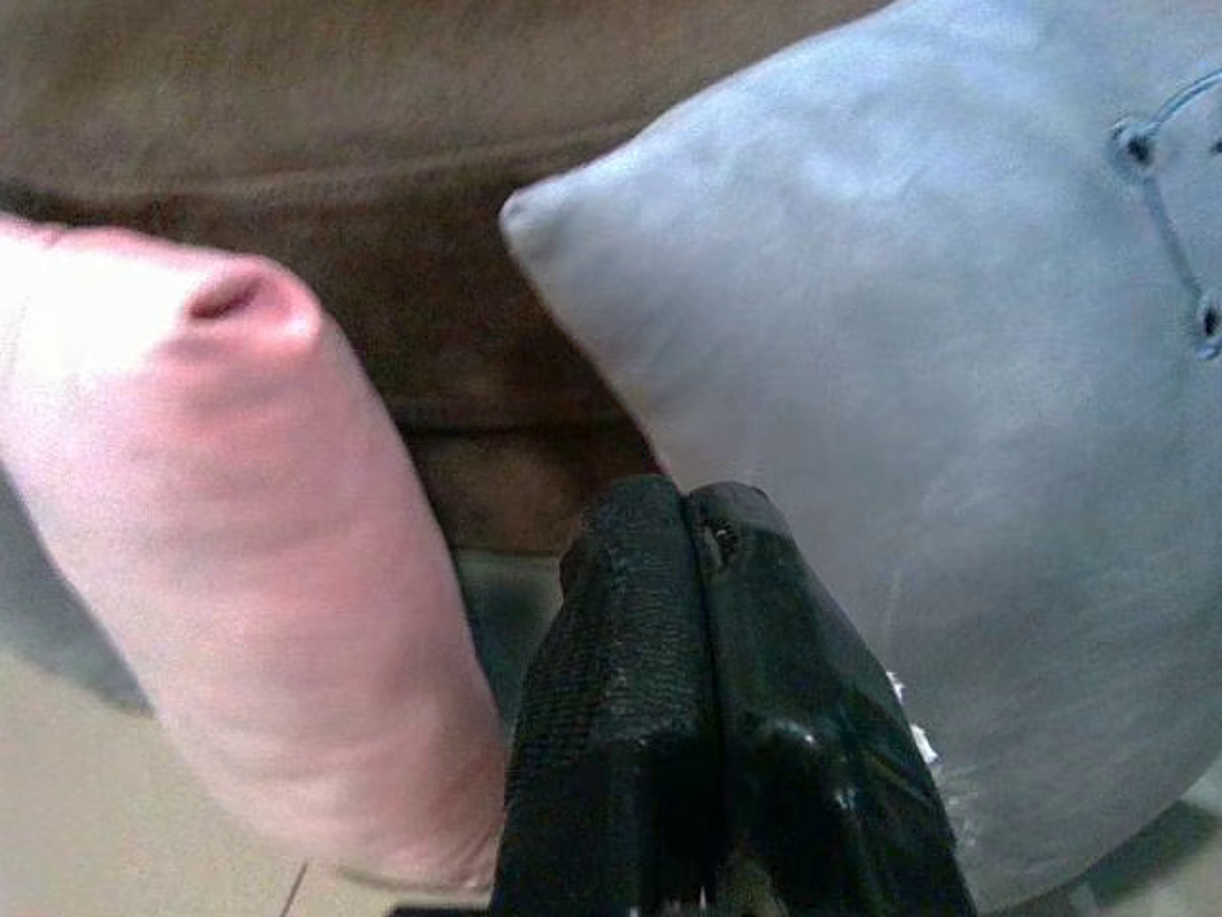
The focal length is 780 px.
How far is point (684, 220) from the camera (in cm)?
21.5
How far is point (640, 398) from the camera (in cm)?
24.8
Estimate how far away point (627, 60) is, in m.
0.276
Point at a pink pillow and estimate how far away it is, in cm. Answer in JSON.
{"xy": [205, 459], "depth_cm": 23.8}
